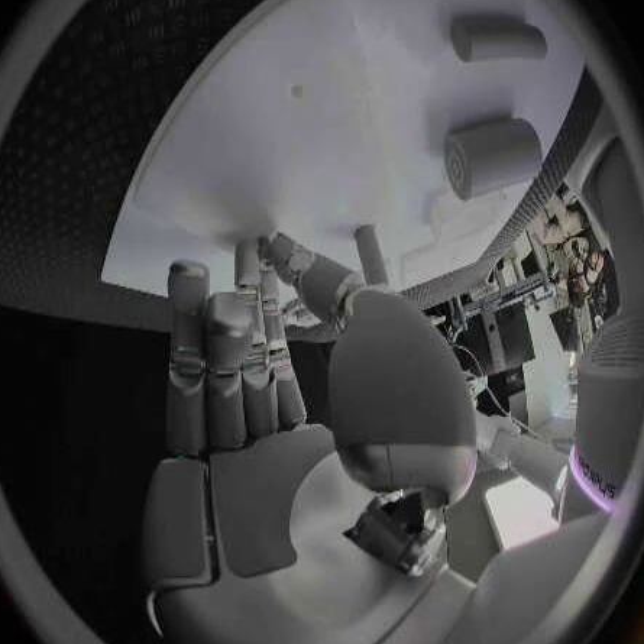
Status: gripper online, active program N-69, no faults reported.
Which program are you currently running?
The active program is N-69.

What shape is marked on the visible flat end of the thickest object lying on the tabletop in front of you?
Circles

Estimate the camera's range to the spot at pixel (453, 132). Report lengths in cm.
7.5 cm

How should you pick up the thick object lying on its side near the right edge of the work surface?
Grip it gently around its curved sides and keep it steady so it doesn't roll away.

Depth reading at the peg located at (374, 253)? Report lengths in cm.
12.2 cm

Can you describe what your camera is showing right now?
A grey robotic hand with jointed fingers is reaching over a white tabletop that has several grey cylindrical objects on it, with a cluttered work area in the background.

